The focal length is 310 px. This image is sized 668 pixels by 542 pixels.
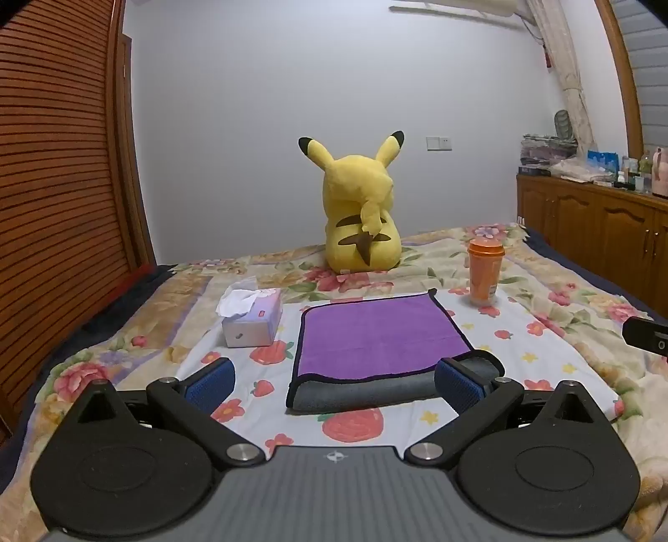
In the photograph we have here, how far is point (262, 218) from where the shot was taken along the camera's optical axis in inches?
73.76

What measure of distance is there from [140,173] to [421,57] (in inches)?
78.81

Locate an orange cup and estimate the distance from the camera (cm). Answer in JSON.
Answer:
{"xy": [484, 270], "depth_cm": 59.3}

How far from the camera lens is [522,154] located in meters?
1.723

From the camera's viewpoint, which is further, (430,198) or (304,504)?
(430,198)

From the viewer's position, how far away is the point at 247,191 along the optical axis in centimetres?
180.5

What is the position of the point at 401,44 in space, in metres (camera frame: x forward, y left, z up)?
(1.494, -0.403, 1.563)

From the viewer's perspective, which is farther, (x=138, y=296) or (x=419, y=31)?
(x=419, y=31)

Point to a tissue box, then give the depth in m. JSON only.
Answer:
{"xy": [251, 319], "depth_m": 0.545}

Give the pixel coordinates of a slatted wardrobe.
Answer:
(63, 166)

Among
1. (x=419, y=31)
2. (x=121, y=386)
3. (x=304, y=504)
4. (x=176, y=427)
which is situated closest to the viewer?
(x=304, y=504)

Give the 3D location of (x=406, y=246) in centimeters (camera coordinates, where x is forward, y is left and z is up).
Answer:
(114.0, -25.9, 16.1)

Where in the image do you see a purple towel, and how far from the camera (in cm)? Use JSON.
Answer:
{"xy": [376, 334], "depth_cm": 56.3}

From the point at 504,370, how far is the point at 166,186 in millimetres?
2081

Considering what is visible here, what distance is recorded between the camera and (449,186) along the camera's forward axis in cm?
185.7

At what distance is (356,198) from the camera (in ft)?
2.810

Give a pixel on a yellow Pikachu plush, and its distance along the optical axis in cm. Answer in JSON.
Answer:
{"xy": [359, 212], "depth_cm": 89.4}

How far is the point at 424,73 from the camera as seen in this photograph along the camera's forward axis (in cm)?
157.2

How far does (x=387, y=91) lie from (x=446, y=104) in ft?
1.289

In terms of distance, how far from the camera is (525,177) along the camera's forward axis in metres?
1.712

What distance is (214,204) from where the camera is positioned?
5.970 ft

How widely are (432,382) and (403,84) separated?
1.872 metres

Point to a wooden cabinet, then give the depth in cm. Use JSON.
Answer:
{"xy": [593, 216], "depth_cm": 115.4}
